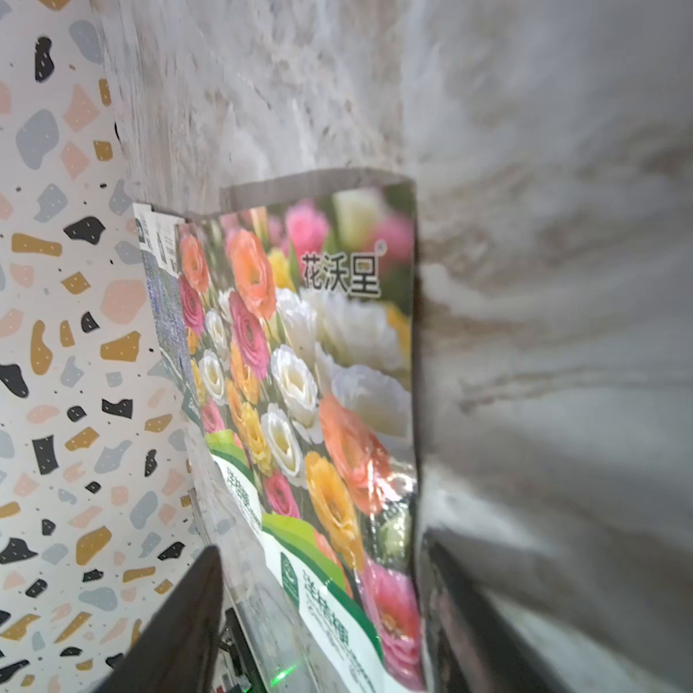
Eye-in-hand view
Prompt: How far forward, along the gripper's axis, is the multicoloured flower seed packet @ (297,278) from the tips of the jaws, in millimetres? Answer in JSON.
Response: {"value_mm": 45}

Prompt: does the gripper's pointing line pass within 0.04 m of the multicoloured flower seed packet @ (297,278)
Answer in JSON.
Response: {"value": false}

